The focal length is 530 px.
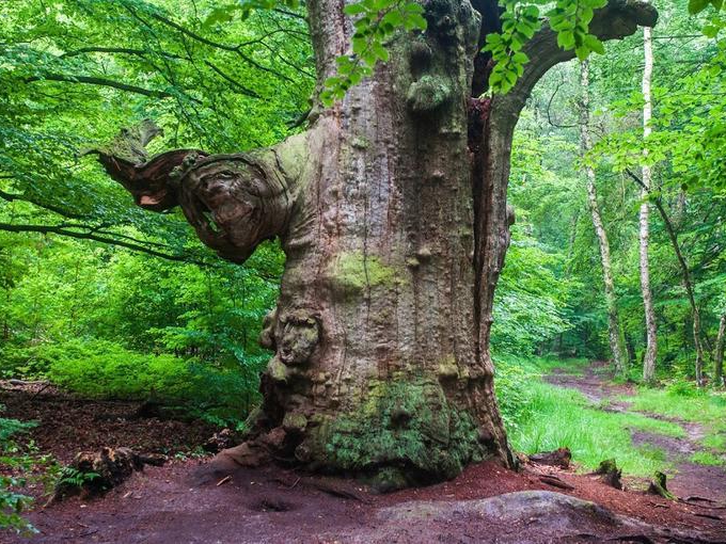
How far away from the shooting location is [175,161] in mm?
3486

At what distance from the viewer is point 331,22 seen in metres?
3.94

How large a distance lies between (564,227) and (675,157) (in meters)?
23.5

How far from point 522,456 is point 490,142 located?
293 centimetres

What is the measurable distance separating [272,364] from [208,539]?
1.23m

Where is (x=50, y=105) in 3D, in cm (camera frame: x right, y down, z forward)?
(-356, -191, 603)

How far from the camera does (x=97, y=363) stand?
7.27 meters

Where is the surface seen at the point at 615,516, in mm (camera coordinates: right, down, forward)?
(1346, 1306, 2823)

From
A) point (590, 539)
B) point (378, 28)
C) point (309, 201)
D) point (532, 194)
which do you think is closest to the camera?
point (378, 28)

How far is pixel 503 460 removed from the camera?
3.62 metres

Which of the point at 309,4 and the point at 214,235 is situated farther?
the point at 309,4

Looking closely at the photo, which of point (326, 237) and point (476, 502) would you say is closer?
point (476, 502)

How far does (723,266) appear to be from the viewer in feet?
46.1

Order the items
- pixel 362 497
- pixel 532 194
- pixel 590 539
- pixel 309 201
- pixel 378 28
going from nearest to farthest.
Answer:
pixel 378 28 < pixel 590 539 < pixel 362 497 < pixel 309 201 < pixel 532 194

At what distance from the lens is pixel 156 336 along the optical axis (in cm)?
934

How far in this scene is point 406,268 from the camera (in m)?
3.57

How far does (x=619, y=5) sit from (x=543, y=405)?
8868 mm

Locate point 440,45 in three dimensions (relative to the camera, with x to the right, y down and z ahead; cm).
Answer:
(56, -165, 384)

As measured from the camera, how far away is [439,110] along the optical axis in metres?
3.72

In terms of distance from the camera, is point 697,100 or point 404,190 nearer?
point 404,190

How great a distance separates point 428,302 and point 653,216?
17510 millimetres

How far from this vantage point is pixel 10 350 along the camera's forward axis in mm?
7872

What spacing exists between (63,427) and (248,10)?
5694 millimetres
